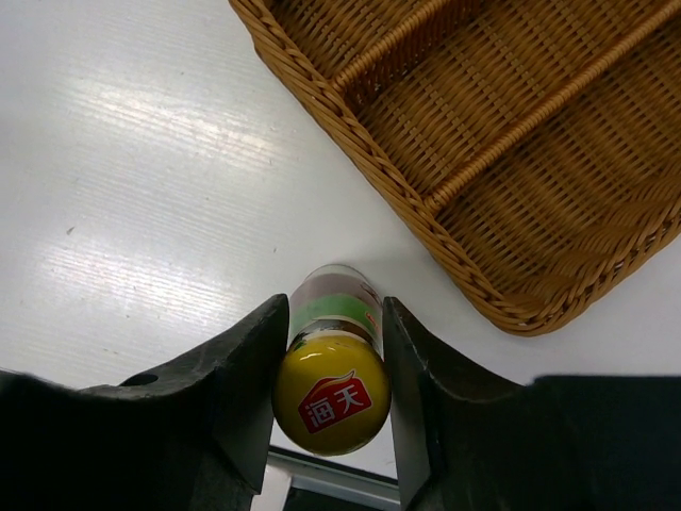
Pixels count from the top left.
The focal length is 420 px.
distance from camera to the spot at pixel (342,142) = 236 millimeters
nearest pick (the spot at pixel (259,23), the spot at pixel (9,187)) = The spot at pixel (259,23)
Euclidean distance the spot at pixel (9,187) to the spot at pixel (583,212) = 406 millimeters
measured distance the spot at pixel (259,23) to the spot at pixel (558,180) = 220 millimeters
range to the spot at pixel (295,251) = 297 millimeters
